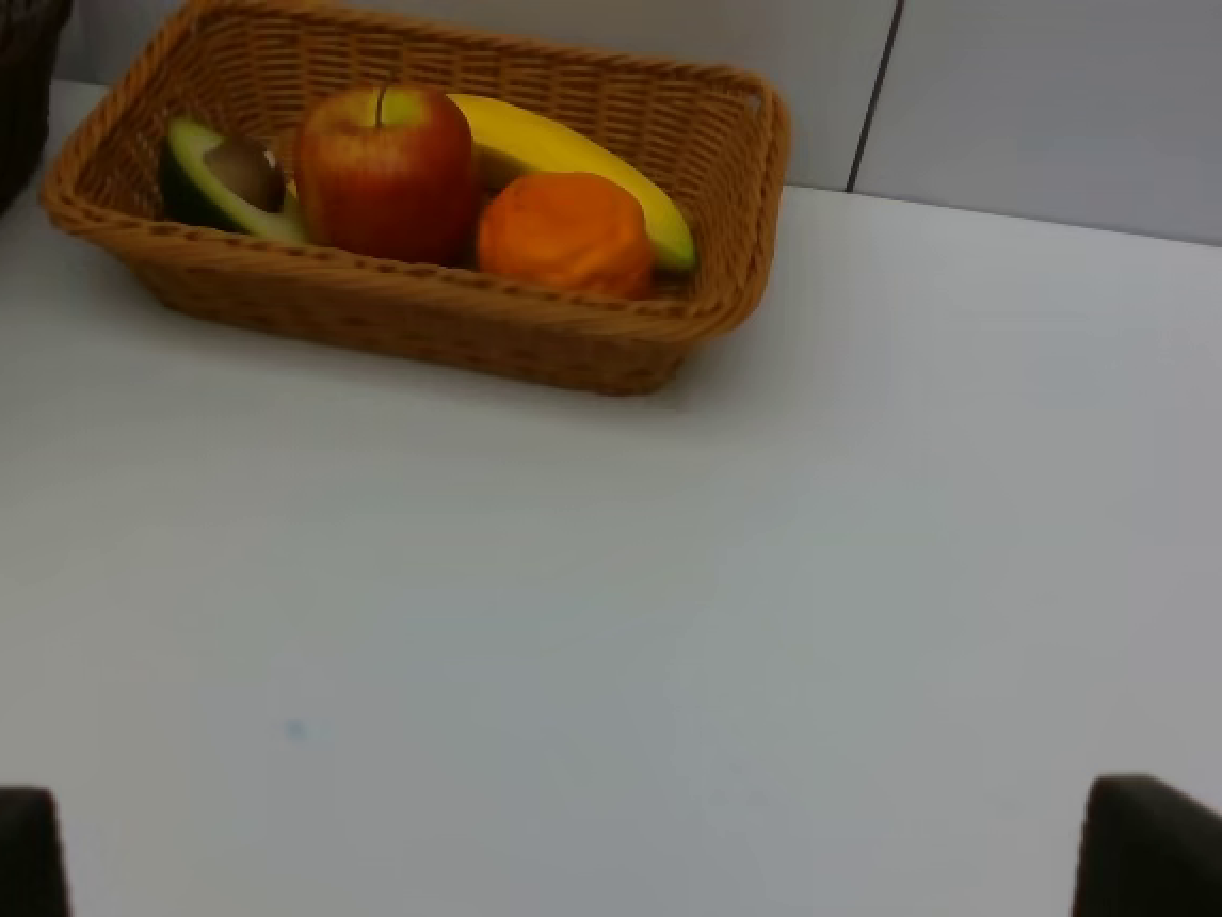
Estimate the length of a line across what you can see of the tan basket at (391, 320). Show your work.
True size ≈ 29.4 cm
Opposite edges: (76, 131), (772, 248)
Apparent size = sqrt((772 - 76)^2 + (248 - 131)^2) = 706 px
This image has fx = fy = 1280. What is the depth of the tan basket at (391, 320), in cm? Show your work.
Distance = focal length * true size / apparent size = 1280 * 29.4 / 706 = 53.3 cm
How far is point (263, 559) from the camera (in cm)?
48.8
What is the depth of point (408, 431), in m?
0.539
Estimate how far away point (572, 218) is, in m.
0.528
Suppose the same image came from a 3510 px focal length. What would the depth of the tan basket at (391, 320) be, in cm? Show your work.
Distance = focal length * true size / apparent size = 3510 * 29.4 / 706 = 146.2 cm
